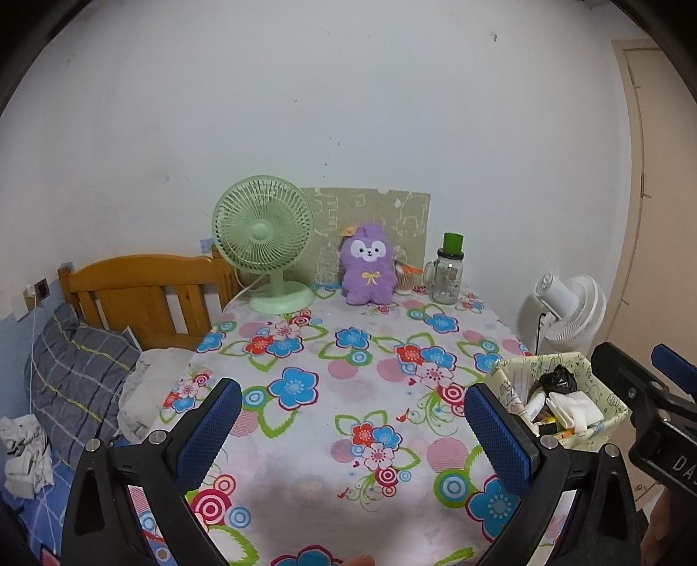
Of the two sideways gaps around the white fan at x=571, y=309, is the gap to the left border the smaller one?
no
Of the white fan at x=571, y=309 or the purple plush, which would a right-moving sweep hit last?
the white fan
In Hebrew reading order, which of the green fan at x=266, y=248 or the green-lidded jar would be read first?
the green-lidded jar
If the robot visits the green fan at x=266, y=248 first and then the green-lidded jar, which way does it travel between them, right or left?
right
